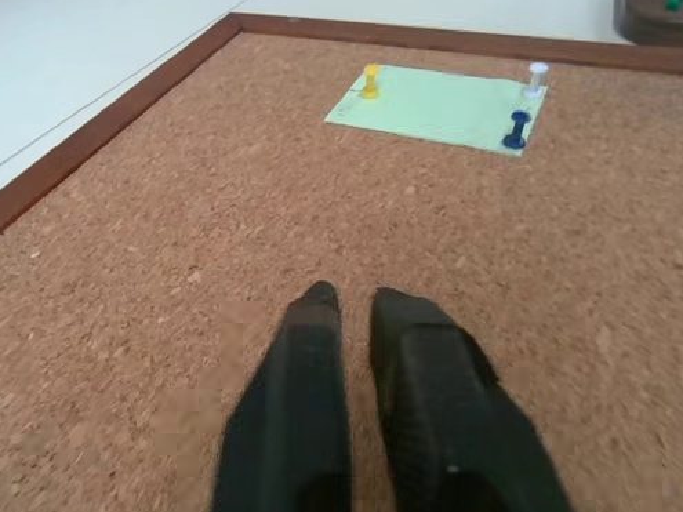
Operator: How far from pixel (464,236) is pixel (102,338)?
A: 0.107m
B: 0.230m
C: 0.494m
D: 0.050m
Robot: A
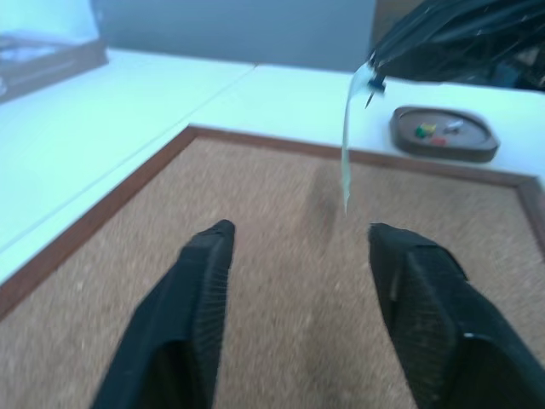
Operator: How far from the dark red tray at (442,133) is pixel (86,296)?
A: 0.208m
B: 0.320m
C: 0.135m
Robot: B
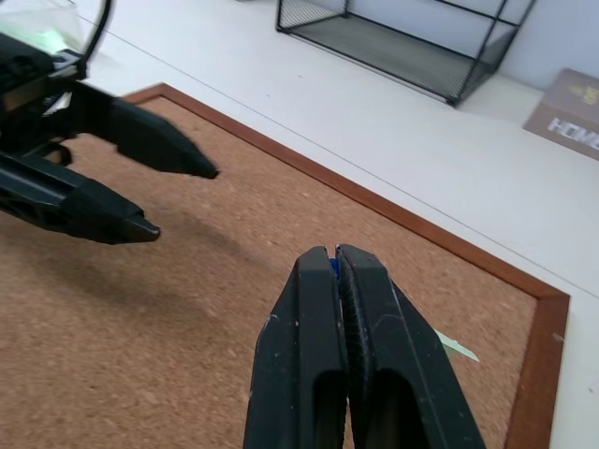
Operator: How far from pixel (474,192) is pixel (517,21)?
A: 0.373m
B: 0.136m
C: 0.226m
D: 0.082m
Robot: A
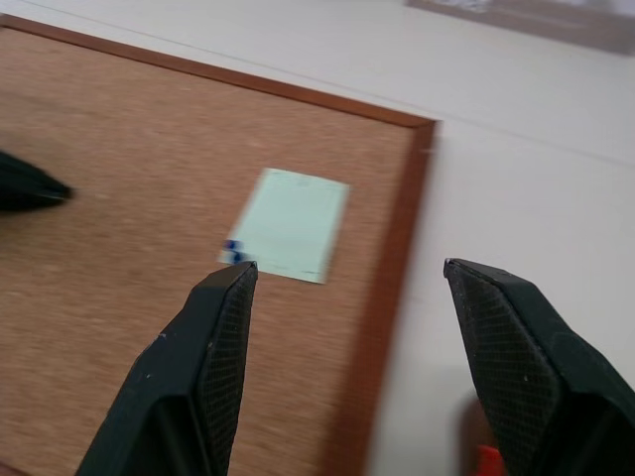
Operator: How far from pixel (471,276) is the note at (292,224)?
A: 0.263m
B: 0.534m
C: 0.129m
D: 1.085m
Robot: C
